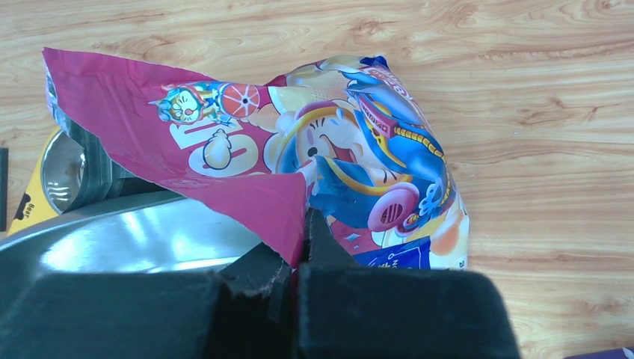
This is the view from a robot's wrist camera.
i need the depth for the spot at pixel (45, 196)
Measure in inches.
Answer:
Roughly 16.9 inches.
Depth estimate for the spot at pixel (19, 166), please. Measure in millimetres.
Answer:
Depth: 490 millimetres.
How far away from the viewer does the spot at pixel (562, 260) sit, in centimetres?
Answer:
That's 37.2 centimetres.
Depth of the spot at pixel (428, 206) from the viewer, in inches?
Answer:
It's about 7.2 inches away.
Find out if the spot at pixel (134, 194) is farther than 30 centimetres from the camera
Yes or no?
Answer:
No.
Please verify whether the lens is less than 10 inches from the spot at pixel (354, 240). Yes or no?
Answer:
Yes.
